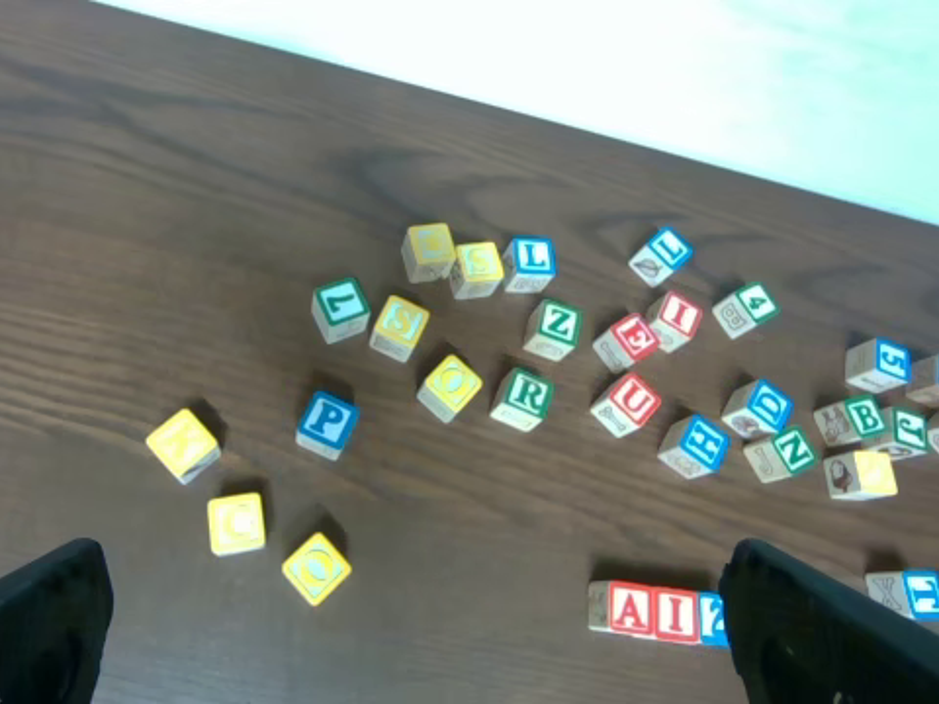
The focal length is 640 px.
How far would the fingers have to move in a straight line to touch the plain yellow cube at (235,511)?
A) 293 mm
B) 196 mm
A
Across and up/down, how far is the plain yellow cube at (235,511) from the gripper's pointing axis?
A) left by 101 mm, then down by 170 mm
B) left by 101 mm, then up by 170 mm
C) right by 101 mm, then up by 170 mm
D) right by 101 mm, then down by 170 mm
A
